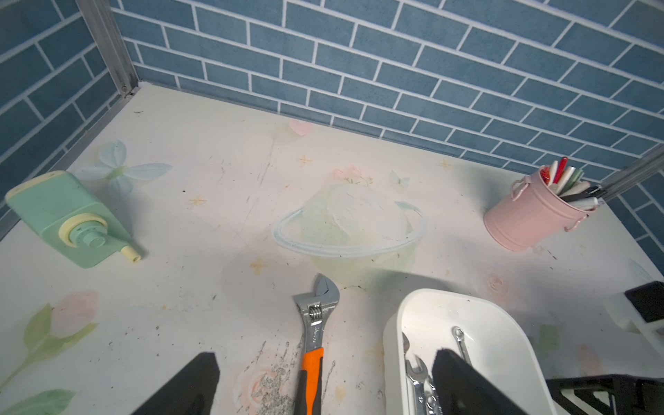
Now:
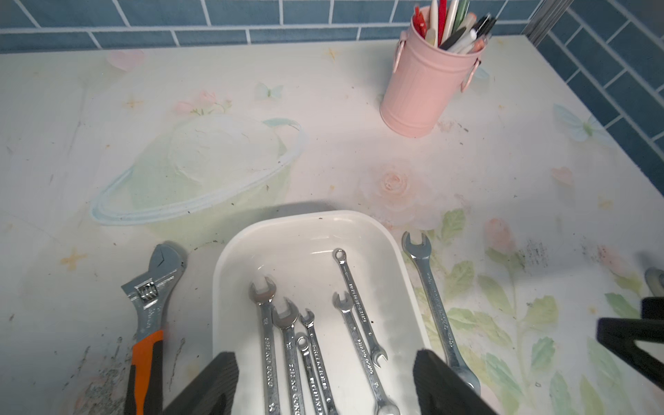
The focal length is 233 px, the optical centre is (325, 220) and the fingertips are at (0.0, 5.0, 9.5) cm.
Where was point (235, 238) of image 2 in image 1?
[409, 296]
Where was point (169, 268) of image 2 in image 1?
[332, 299]
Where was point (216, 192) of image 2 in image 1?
[361, 246]
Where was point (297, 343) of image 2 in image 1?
[427, 400]
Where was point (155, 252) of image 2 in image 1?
[320, 281]
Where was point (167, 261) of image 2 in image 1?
[331, 292]
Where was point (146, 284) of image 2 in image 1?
[314, 305]
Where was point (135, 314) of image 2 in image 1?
[300, 327]
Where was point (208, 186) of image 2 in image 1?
[355, 240]
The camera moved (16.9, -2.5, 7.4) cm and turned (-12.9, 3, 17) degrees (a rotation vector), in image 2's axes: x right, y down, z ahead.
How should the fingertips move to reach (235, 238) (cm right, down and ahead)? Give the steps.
Same point in image 1: (409, 296)
Lens distortion: small
With the camera's turn undone = (409, 296) rotated by (12.9, -3, -17) degrees = (403, 217)
Disparity in x = 403 - 235 = 168 px
Pixels from centre = 403 - 325 = 78 px
Depth = (focal length · move right - pixels from centre · move ahead) / disparity = (233 · 16.9 - 78 · 7.4) / 168 = (3937.7 - 577.2) / 168 = 3360.5 / 168 = 20.0 cm
Right of the camera = (x - centre x) · depth / focal length = (235 - 325) · 20.0 / 233 = -7.7 cm
Down from the camera = (y - centre y) · depth / focal length = (238 - 220) · 20.0 / 233 = 1.5 cm
From the fingertips = (right, down, depth) - fingertips = (-7.7, 1.5, 20.0) - (0.0, 5.0, 9.5) = (-7.7, -3.5, 10.5) cm
Between the fingers? no
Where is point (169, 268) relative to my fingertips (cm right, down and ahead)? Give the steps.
Same point in image 1: (332, 299)
Lens distortion: small
With the camera's turn undone = (332, 299) rotated by (12.9, -3, -17) degrees = (334, 241)
Disparity in x = 334 - 169 = 165 px
Pixels from centre = 334 - 325 = 9 px
Depth = (focal length · move right - pixels from centre · move ahead) / disparity = (233 · 16.9 - 9 · 7.4) / 165 = (3937.7 - 66.6) / 165 = 3871.1 / 165 = 23.5 cm
Right of the camera ≈ -15.7 cm
Down from the camera ≈ 4.5 cm
From the fingertips = (right, down, depth) - fingertips = (-15.7, 4.5, 23.5) - (0.0, 5.0, 9.5) = (-15.7, -0.5, 14.0) cm
Between the fingers? no
